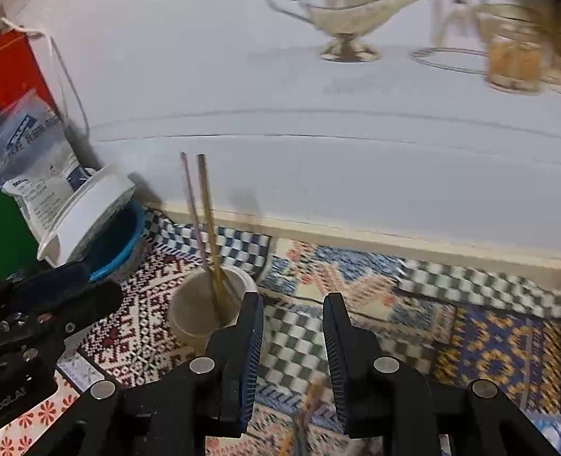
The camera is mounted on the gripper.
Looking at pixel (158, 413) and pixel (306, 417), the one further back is pixel (306, 417).
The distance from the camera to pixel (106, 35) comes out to 32 cm.
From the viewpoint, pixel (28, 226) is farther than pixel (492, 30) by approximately 23 cm.
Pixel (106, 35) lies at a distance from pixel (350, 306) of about 46 cm.
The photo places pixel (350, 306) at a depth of 37 cm.
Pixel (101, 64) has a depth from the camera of 36 cm.
